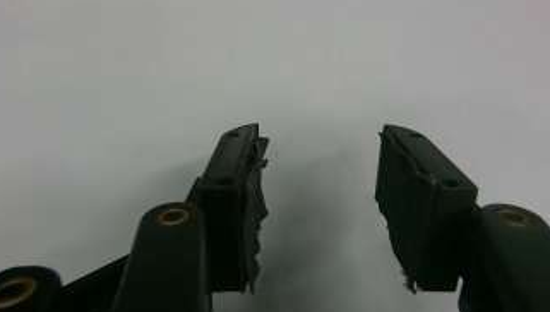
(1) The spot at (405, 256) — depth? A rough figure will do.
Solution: About 8 centimeters.
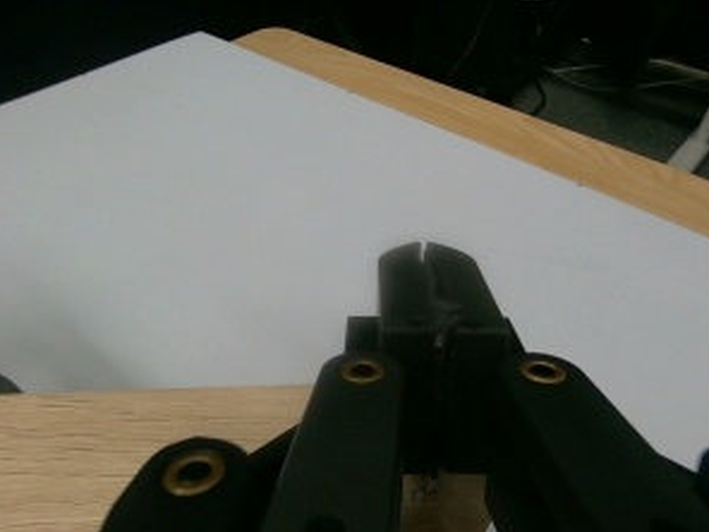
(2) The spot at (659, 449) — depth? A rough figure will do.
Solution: About 21 centimeters.
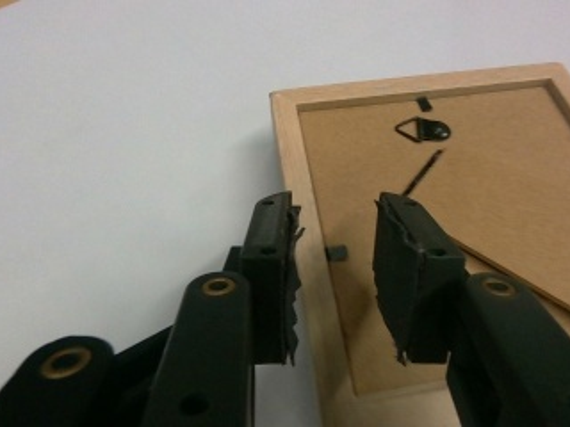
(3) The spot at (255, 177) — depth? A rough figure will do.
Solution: About 17 centimeters.
